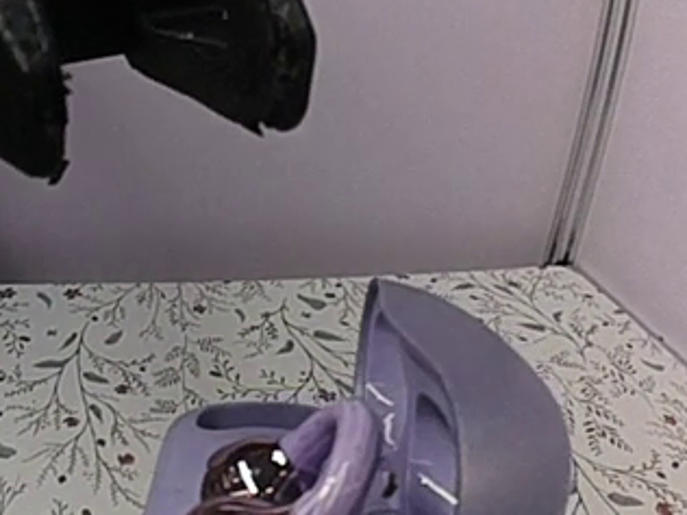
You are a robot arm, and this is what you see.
In camera coordinates, the open case located at (x=481, y=476) has a depth of sixty-four millimetres.
From where the picture was taken, pixel (x=294, y=194) is about eight hundred two millimetres away.
Measured from the camera, the farther of pixel (x=57, y=88) and pixel (x=633, y=331) is pixel (x=633, y=331).
The distance from the camera to pixel (x=609, y=33) is eight hundred thirty-three millimetres.
The distance between the lens and pixel (x=620, y=426) is six hundred twenty-one millimetres.
The camera sees pixel (x=11, y=329) at a depth of six hundred four millimetres.
Between pixel (x=57, y=88) and pixel (x=633, y=331), the distance is seven hundred ninety-two millimetres.
Between the open case located at (x=481, y=476) and pixel (x=344, y=357), the distance is six hundred one millimetres.
